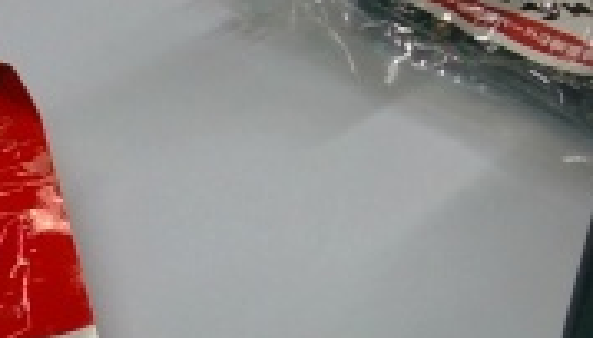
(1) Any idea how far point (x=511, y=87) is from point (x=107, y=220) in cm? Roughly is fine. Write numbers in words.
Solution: sixteen centimetres
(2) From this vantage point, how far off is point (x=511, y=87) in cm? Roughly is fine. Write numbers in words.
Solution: twenty-eight centimetres
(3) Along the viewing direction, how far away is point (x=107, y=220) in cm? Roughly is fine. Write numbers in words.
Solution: twenty-two centimetres
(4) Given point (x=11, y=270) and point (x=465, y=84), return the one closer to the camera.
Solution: point (x=11, y=270)
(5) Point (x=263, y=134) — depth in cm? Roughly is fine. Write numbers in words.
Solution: twenty-seven centimetres
